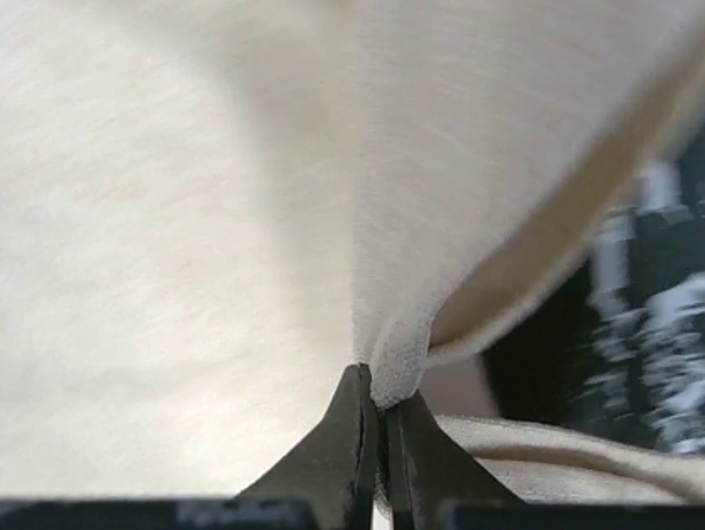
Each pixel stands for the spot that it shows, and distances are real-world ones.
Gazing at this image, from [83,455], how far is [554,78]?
21.8 cm

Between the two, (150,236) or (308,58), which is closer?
(308,58)

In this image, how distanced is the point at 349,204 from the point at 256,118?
37 mm

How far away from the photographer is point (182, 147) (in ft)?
0.68

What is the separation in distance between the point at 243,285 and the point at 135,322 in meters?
0.04

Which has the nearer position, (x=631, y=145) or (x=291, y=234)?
(x=631, y=145)

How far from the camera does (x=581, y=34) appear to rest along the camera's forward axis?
0.18m

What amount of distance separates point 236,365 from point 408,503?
16.5cm

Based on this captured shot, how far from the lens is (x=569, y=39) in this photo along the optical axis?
0.18 metres

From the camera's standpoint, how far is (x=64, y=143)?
0.21 m

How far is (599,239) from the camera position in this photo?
0.20 meters

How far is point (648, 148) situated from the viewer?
18.8cm

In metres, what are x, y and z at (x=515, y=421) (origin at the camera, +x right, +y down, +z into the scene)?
(0.058, 0.055, 0.227)

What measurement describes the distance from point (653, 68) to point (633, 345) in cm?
8.7

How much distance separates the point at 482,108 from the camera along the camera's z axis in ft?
0.61

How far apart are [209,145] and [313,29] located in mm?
47

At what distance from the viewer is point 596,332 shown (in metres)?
0.21

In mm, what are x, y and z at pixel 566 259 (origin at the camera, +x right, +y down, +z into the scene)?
(67, -2, 203)

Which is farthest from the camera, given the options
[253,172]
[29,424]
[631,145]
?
[29,424]

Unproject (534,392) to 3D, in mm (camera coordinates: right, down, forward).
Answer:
(63, 44, 221)

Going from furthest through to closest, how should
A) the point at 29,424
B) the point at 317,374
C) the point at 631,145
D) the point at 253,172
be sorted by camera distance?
1. the point at 29,424
2. the point at 317,374
3. the point at 253,172
4. the point at 631,145

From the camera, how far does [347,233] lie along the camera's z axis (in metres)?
0.21

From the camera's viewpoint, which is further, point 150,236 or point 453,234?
point 150,236
